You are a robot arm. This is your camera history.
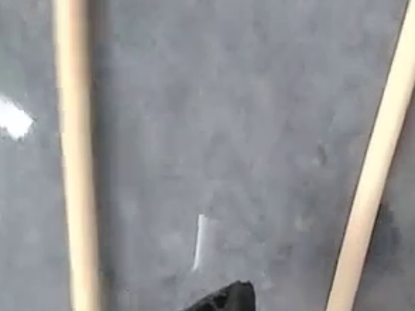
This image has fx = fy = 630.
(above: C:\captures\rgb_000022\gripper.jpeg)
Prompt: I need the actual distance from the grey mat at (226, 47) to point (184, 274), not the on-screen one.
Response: Roughly 2.0 inches.

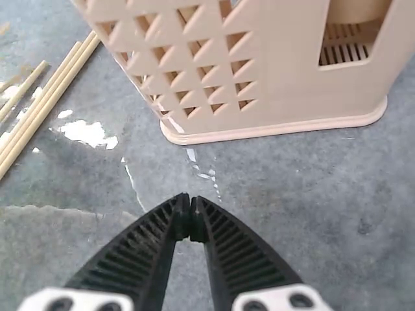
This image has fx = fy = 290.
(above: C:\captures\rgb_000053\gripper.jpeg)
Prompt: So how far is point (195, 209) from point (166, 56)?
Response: Roughly 2.6 inches.

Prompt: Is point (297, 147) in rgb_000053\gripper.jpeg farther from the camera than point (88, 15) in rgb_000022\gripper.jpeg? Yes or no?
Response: Yes.

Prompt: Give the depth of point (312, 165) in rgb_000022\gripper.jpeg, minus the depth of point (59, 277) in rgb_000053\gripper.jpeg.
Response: -1.5 inches.

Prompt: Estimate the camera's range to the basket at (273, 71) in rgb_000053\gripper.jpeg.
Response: Roughly 5.3 inches.

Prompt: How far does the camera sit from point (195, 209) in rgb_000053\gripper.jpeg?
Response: Roughly 4.8 inches.

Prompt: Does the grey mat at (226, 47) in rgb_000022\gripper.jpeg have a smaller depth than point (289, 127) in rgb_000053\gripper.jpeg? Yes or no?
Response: Yes.

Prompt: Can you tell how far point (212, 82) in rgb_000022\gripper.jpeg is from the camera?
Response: Roughly 5.5 inches.

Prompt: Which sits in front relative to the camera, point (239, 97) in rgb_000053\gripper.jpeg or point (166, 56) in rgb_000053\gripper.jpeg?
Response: Point (166, 56) in rgb_000053\gripper.jpeg.

